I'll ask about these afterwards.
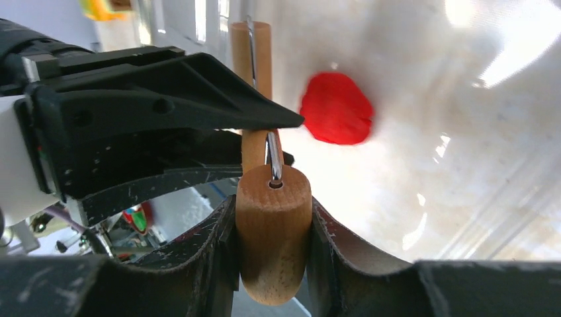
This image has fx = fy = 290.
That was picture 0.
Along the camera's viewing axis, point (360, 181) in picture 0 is 252 mm out.
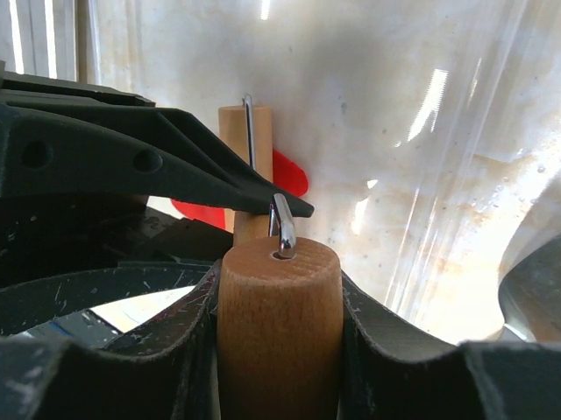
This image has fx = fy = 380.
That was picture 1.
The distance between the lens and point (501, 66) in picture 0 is 152 mm.
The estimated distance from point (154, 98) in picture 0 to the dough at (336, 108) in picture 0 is 137 mm.
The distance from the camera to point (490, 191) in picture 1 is 187 mm.
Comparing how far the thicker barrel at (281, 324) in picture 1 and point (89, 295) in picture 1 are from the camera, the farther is point (89, 295) in picture 1.
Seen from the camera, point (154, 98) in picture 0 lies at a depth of 130 mm.
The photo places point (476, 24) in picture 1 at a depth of 167 mm.
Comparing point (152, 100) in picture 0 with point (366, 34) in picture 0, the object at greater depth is point (366, 34) in picture 0.
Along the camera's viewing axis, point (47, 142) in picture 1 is 99 mm out.
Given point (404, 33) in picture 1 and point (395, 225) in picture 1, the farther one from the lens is point (395, 225) in picture 1.
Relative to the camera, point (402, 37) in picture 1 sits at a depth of 183 mm.
